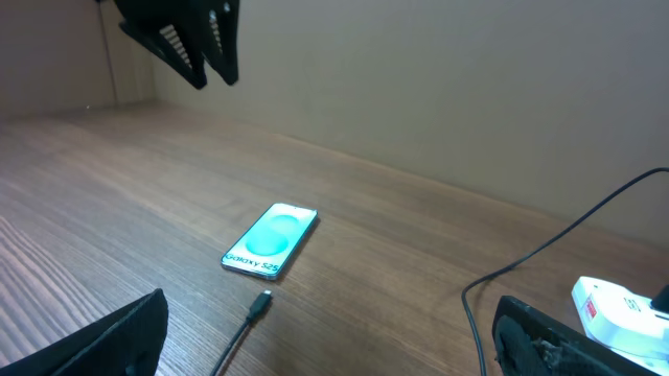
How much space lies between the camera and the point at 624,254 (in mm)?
458

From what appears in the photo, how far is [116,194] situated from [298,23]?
0.451 metres

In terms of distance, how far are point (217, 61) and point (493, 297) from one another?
358 millimetres

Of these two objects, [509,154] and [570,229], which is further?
[509,154]

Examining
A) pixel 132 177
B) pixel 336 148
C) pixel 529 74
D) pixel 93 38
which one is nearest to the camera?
pixel 529 74

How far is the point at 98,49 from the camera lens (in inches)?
32.87

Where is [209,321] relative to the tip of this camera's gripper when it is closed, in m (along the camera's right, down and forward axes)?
(-0.110, 0.086, 0.209)

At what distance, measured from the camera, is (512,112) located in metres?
0.524

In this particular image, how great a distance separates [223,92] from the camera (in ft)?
2.761

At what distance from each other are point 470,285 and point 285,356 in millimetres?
219

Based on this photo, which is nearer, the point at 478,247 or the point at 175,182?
the point at 478,247

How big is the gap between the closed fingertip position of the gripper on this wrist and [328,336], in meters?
0.228

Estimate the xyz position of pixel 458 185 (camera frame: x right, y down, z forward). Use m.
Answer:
(0.230, -0.003, 0.612)

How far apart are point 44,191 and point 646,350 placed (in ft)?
2.362

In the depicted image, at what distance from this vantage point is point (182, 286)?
13.34 inches

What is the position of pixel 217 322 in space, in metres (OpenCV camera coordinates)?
(-0.102, 0.122, 0.304)

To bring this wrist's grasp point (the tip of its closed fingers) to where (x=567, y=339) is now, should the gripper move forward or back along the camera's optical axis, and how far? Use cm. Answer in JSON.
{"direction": "back", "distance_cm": 2.8}

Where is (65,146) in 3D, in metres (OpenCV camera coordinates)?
(-0.493, -0.075, 0.621)

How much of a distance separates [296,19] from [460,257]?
53.4cm

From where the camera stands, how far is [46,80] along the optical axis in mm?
765

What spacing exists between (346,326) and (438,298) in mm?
108

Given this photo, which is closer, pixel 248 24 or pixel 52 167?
pixel 52 167

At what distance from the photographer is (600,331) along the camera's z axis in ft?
1.020

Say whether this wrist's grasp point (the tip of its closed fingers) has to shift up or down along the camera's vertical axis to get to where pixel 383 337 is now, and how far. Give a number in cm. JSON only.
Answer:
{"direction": "down", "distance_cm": 10.1}

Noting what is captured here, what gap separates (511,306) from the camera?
3.40 inches

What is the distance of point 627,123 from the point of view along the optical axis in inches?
17.96

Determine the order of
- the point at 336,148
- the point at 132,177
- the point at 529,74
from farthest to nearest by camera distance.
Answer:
the point at 336,148
the point at 132,177
the point at 529,74
